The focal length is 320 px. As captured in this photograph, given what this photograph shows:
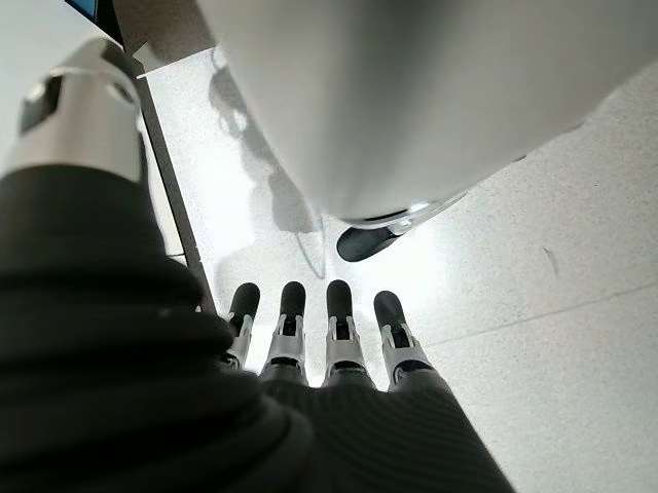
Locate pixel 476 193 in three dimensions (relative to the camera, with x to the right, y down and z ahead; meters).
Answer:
(0.306, -0.063, 0.592)

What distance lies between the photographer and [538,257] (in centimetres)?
57.9

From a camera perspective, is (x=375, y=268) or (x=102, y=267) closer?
(x=102, y=267)

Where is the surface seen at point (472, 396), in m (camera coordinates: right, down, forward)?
(0.292, 0.299, 0.586)

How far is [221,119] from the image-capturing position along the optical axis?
0.664m

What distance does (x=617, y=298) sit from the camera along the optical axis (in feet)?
1.862

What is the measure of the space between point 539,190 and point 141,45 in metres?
0.799

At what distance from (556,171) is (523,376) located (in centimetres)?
36.3

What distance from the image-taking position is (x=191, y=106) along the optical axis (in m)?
0.671

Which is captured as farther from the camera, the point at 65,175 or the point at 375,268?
the point at 375,268

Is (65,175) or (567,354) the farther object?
(567,354)

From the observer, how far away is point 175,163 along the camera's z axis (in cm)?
66.1

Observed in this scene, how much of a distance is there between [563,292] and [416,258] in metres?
0.248

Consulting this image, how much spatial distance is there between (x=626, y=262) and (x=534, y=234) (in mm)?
154

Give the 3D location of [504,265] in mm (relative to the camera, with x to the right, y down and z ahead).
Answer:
(350, 66, 585)

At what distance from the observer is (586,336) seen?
569mm

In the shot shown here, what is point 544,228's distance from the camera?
0.579m

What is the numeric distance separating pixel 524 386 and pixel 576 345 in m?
0.112

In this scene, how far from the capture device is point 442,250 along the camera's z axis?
597 mm

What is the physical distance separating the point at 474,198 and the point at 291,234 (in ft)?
1.124

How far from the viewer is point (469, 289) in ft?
1.937
